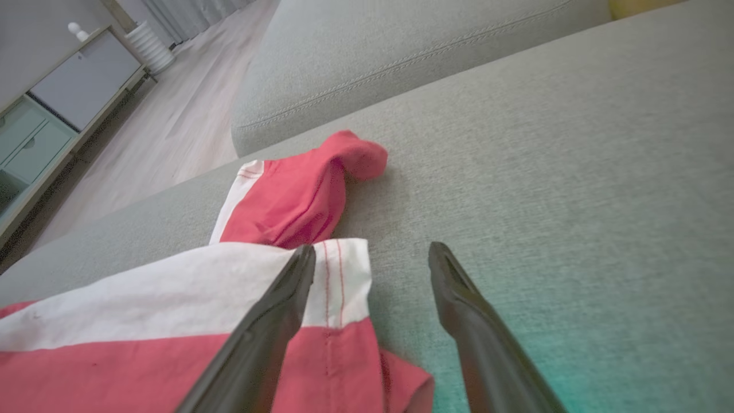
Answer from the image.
Determine whether the low cabinet at <52, 108> is located at a distance greater than 1 meter from the camera. Write 1 for yes and 0 for no. -> 1
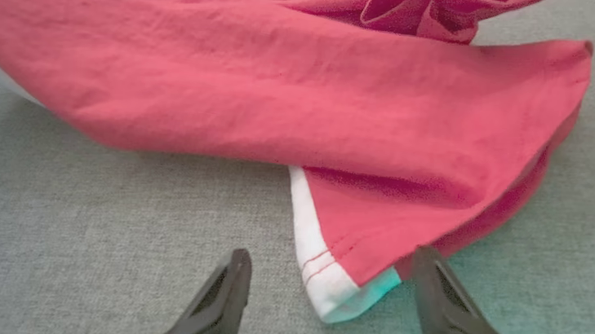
Determine whether the garment at <259, 82> is located at a distance greater than 0.12 meters from the camera. Write 1 for yes and 0 for no. -> 1
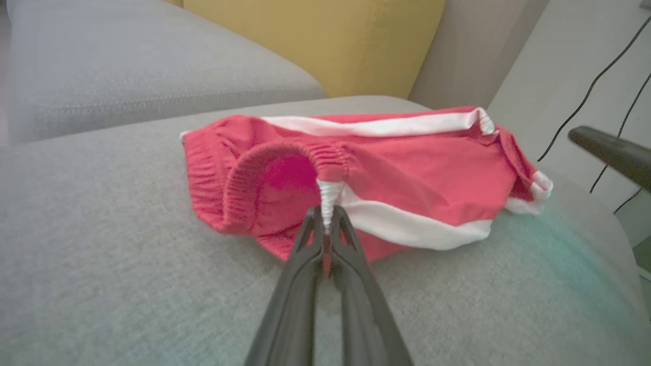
Determine whether the surface at <165, 190> is located at a distance greater than 0.11 meters from the camera. Write 1 for yes and 0 for no. -> 1
